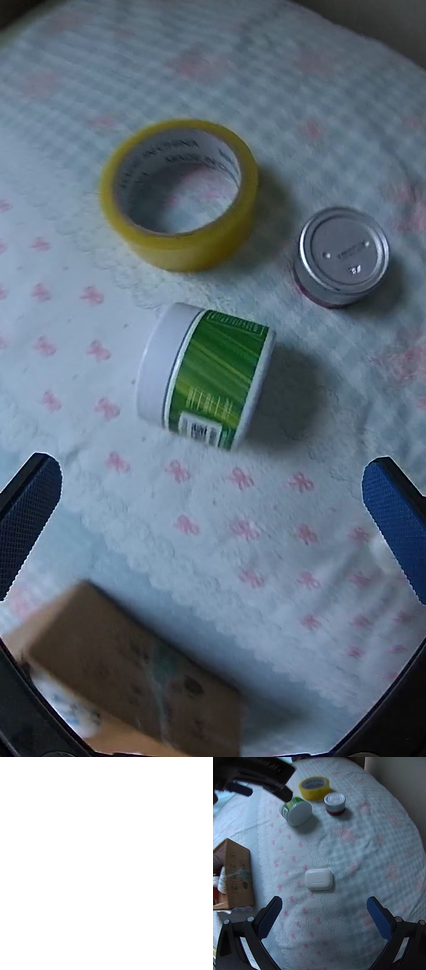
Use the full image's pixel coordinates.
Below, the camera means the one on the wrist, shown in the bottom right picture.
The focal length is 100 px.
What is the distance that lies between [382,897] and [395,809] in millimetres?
278

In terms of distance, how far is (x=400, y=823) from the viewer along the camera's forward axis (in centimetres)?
20.8

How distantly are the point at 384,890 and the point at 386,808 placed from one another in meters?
0.241

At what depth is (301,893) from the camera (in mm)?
205

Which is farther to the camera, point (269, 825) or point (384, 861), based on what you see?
point (269, 825)

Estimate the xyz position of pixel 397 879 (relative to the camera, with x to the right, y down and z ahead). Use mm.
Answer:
(179, 34, 178)

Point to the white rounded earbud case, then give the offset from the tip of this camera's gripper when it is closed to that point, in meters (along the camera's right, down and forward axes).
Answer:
[318, 879], offset (-0.009, -0.013, 0.068)

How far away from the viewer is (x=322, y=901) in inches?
7.65

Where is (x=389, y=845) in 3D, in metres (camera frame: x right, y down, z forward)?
(0.168, -0.047, 0.199)

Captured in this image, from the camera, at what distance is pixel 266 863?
232 millimetres

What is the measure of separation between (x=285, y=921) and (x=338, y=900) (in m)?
0.132

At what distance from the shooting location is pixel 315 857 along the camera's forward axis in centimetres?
21.8

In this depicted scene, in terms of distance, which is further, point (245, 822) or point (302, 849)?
point (245, 822)

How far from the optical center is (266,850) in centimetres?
23.9

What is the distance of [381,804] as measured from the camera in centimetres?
22.6

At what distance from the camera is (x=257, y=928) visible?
0.185ft

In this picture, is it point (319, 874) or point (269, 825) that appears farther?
point (269, 825)

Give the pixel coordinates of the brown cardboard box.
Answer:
(236,875)

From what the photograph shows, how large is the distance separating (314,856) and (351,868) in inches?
3.30
